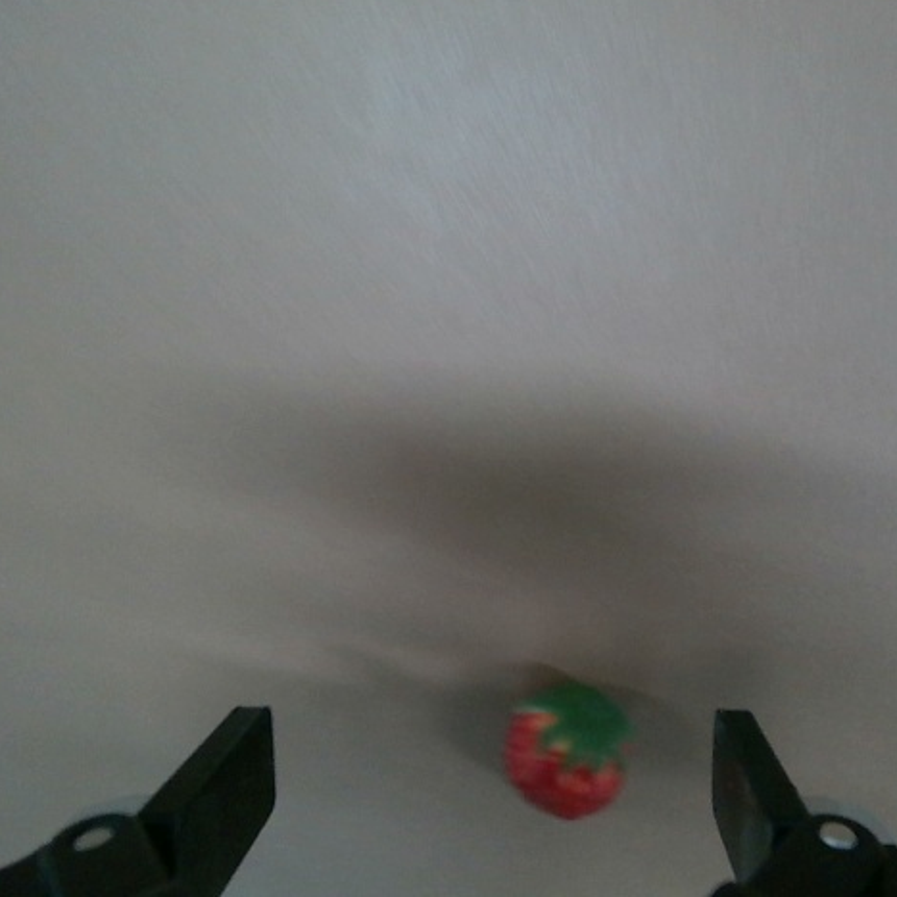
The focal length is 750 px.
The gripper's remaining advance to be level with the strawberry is 1.5 centimetres.
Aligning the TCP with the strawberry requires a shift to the right.
